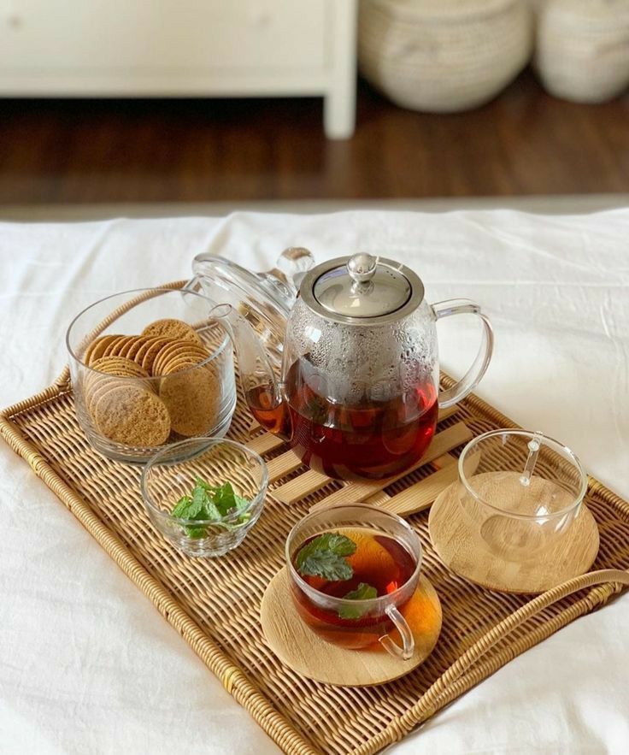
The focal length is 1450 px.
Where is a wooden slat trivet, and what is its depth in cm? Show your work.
Location: (377, 486)
Edge pixels: (310, 510), (471, 431)
Span in pixels = sqrt((471 - 310)^2 + (510 - 431)^2) = 179 px
Actual span: about 13.7 cm
Distance from the camera = focal length * actual span / span in pixels = 1450 * 13.7 / 179 = 111.0 cm
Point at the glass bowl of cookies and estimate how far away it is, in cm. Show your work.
Location: (149, 372)
Edge pixels: (100, 452), (199, 293)
Span in pixels = sqrt((199 - 100)^2 + (452 - 293)^2) = 187 px
Actual span: about 14.2 cm
Distance from the camera = focal length * actual span / span in pixels = 1450 * 14.2 / 187 = 110.1 cm
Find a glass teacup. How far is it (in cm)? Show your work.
Location: (360, 574)
Edge pixels: (327, 509), (392, 654)
Span in pixels = sqrt((392 - 327)^2 + (654 - 509)^2) = 159 px
Actual span: about 10.6 cm
Distance from the camera = focal length * actual span / span in pixels = 1450 * 10.6 / 159 = 96.7 cm
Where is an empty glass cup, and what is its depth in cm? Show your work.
Location: (520, 492)
Edge pixels: (506, 429), (532, 557)
Span in pixels = sqrt((532 - 506)^2 + (557 - 429)^2) = 131 px
Actual span: about 9.5 cm
Distance from the camera = focal length * actual span / span in pixels = 1450 * 9.5 / 131 = 105.2 cm
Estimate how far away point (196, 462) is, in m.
1.107
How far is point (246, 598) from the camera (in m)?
1.001
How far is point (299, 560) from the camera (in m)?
0.974
